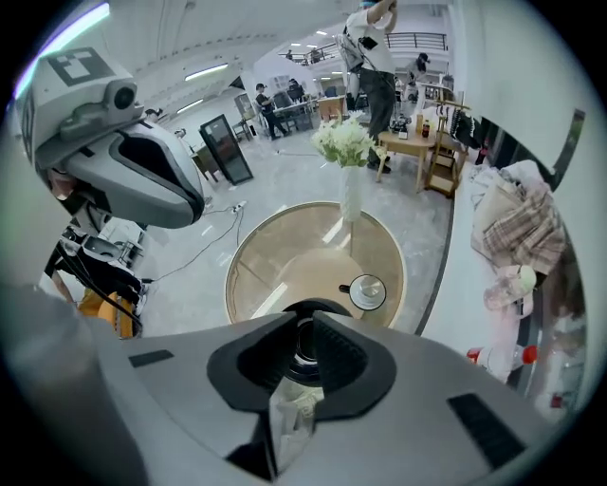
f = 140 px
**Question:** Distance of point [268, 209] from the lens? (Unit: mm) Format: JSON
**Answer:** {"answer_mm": 1485}

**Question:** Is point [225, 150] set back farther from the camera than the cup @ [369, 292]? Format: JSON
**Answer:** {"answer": true}

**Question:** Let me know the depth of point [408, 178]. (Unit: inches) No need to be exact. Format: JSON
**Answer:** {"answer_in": 51}

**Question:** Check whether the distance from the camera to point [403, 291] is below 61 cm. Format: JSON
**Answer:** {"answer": true}

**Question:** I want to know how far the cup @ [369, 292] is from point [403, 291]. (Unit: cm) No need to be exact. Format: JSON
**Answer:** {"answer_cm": 12}

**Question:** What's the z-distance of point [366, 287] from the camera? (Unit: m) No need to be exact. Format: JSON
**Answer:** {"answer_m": 0.30}

